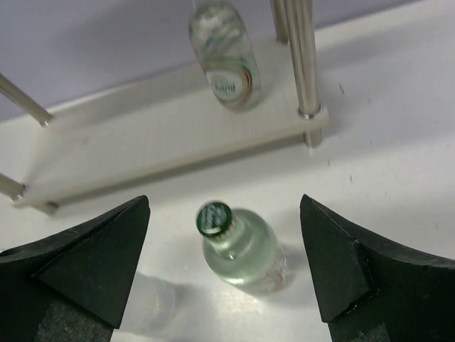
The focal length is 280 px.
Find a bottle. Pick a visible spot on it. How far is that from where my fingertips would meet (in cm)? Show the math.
Where the fingertips would meet: pixel (223, 204), depth ~ 14.9 cm
Bottle: pixel (218, 35), depth ~ 29.5 cm
Forward = object depth - fingertip depth = 29.5 - 14.9 = 14.6 cm
Right of the fingertips ~ -1.0 cm
Down from the fingertips ~ -16.0 cm
Straight-line distance = sqrt(forward**2 + right**2 + down**2) = sqrt(14.6**2 + (-1.0)**2 + (-16.0)**2) = 21.7 cm
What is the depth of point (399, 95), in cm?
39.7
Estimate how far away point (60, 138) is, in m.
0.487
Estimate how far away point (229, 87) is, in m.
0.342
